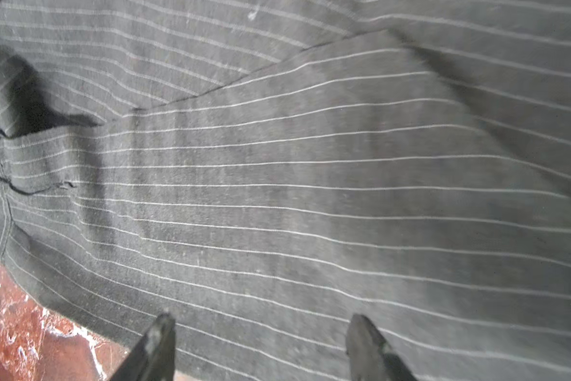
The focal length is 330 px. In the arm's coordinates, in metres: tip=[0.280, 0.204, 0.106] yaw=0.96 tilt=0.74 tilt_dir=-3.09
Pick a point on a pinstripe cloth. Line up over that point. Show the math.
Pinstripe cloth: at (335, 84)
Going straight down, the gripper lands at: (331, 265)
Offset right in the picture ≈ 0.005 m
Offset up in the picture ≈ 0.085 m
Picture right, in the arm's axes = (cos(yaw), sin(yaw)) = (cos(0.96), sin(0.96)) = (0.574, 0.819)
Picture up, in the arm's axes = (-sin(yaw), cos(yaw)) = (-0.819, 0.574)
Move = offset right × picture right + offset up × picture up = 0.005 × (0.574, 0.819) + 0.085 × (-0.819, 0.574) = (-0.067, 0.053) m
New position = tip + move = (0.280, 0.204) + (-0.067, 0.053) = (0.213, 0.257) m
Length of the move = √((-0.067)² + 0.053²) = 0.085 m
Lined up before the move (within 0.02 m)? 0.085 ≥ 0.02, so no
